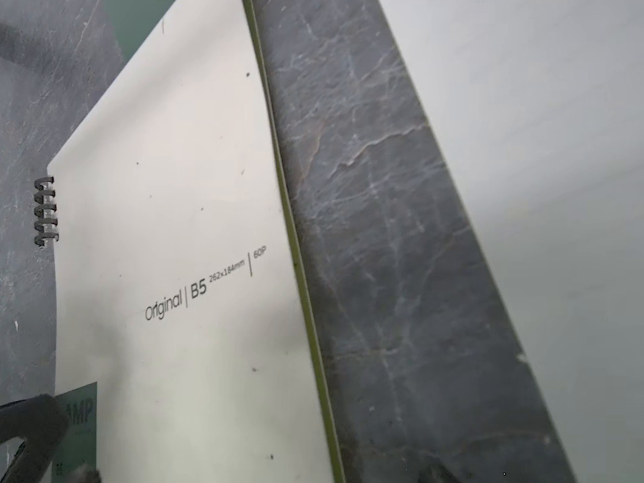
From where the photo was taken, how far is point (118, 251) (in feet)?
0.631

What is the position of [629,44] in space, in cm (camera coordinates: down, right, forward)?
(-3.6, 6.0, 9.3)

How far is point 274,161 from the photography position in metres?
0.142

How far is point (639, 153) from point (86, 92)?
27.9cm

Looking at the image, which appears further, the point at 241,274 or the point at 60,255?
the point at 60,255

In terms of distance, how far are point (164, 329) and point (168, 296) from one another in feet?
0.042

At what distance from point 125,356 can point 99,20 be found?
0.687 feet

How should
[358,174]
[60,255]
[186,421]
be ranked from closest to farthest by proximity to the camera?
[358,174] → [186,421] → [60,255]

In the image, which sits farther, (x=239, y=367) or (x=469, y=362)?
(x=239, y=367)

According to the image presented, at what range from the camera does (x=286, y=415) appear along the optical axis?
12.4 cm

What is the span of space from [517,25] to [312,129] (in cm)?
5.9

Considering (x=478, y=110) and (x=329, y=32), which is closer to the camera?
(x=478, y=110)

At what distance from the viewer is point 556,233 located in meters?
0.095

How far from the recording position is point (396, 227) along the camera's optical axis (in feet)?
0.379

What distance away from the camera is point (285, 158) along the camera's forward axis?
142 millimetres

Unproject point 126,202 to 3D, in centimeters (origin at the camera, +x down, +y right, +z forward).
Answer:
(-1.8, -9.8, 19.3)

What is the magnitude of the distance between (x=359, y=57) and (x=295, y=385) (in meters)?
0.096

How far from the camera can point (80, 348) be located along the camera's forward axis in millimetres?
203

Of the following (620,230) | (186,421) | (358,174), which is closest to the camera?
(620,230)

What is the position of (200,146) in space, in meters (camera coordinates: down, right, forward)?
(-0.037, -0.051, 0.165)

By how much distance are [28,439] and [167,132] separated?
127mm

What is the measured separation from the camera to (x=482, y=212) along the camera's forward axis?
0.104 metres

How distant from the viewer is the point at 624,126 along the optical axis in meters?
0.092
